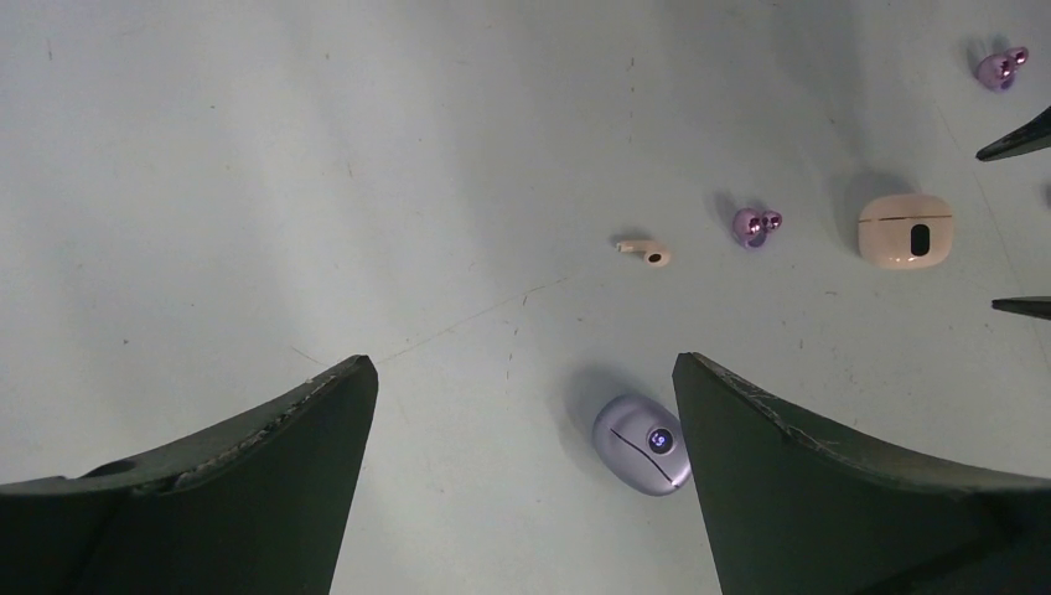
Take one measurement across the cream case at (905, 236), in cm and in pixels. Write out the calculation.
Physical size ~ 4.4 cm
Edges: (905, 195), (905, 268)
Apparent size = 268 - 195 = 73 px
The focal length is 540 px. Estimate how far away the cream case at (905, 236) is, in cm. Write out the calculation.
Distance = focal length * physical size / apparent size = 540 * 4.4 / 73 = 32.5 cm
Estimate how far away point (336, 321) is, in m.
0.312
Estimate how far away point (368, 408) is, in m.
0.147
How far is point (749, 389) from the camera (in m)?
0.114
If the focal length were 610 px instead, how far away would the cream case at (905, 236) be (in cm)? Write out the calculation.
Distance = focal length * physical size / apparent size = 610 * 4.4 / 73 = 36.8 cm
